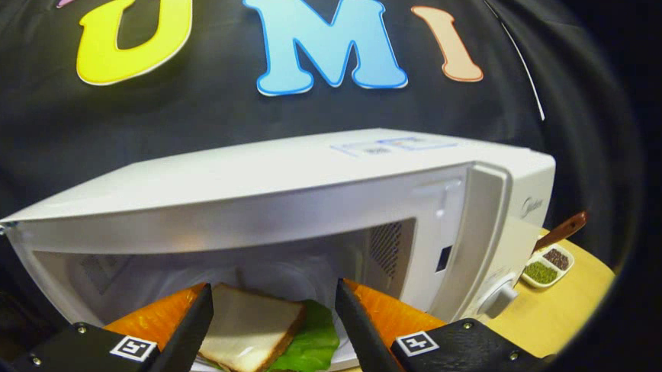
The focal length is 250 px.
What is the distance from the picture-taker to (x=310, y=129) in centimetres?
44.0

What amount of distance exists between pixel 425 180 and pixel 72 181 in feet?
1.925

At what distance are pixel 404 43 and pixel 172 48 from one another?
507mm

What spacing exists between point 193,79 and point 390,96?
15.54 inches

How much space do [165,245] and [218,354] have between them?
14.1cm

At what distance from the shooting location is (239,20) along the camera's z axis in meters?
0.355

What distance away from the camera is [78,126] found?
27.4 centimetres

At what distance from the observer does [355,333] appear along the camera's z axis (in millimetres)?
107

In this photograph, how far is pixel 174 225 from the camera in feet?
0.286

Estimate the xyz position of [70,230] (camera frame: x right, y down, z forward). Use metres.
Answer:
(-0.131, 0.028, 0.070)

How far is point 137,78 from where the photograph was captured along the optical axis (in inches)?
12.09

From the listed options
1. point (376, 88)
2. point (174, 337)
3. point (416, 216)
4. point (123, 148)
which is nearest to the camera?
point (174, 337)

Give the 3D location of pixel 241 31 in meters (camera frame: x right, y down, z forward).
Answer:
(-0.151, -0.341, 0.362)

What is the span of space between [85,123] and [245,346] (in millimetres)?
518

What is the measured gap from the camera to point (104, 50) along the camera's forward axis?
0.255 m

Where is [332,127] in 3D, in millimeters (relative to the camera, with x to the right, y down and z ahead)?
(7, -125, 454)

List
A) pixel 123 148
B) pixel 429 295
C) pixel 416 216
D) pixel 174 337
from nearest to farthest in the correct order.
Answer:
pixel 174 337
pixel 416 216
pixel 429 295
pixel 123 148

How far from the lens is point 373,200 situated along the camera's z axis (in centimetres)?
11.2

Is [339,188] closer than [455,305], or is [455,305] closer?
[339,188]

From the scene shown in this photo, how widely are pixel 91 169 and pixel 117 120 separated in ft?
0.417

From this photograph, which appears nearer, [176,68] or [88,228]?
[88,228]

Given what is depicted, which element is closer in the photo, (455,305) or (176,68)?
(455,305)

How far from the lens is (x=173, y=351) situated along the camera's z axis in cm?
5.9
